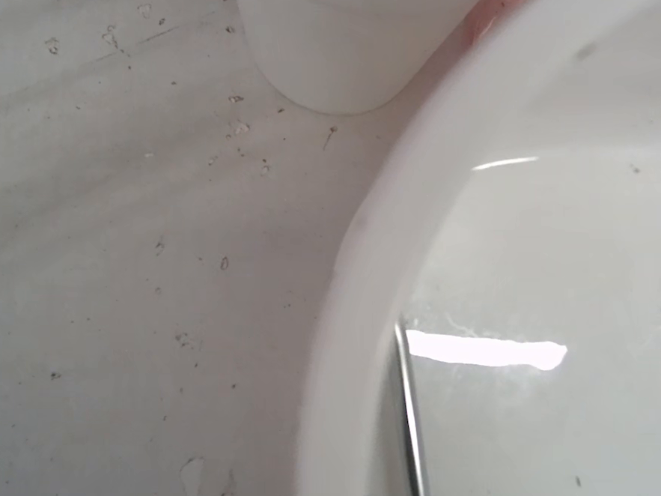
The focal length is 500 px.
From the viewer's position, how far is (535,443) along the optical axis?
0.118 metres

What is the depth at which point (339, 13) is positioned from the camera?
4.85 inches

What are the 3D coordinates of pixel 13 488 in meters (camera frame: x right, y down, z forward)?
(-0.091, 0.065, 0.148)

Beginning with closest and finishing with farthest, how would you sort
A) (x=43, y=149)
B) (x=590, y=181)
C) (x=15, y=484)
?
(x=590, y=181) → (x=15, y=484) → (x=43, y=149)

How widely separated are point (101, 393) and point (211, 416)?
0.034 metres

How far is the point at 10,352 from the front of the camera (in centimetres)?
15.7

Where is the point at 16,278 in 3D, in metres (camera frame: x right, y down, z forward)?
(-0.099, 0.009, 0.162)

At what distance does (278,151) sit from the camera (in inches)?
7.19

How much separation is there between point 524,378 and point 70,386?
13.1 centimetres

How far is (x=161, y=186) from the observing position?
17.4cm

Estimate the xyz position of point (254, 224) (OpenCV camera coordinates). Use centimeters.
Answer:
(-2.6, -0.8, 17.5)

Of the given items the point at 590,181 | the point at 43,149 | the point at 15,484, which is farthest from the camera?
the point at 43,149

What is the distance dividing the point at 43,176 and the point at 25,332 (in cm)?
4.8

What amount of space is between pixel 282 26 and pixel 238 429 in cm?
11.4

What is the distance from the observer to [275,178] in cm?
18.0

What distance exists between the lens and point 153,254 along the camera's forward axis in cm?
16.9

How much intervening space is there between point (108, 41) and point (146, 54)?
1.4 cm

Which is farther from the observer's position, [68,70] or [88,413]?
[68,70]

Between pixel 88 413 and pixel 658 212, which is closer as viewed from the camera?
pixel 658 212

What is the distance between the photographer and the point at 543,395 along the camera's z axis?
0.382 ft

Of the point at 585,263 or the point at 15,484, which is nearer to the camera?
the point at 585,263

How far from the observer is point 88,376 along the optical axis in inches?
6.20

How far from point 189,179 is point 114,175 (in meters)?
0.025
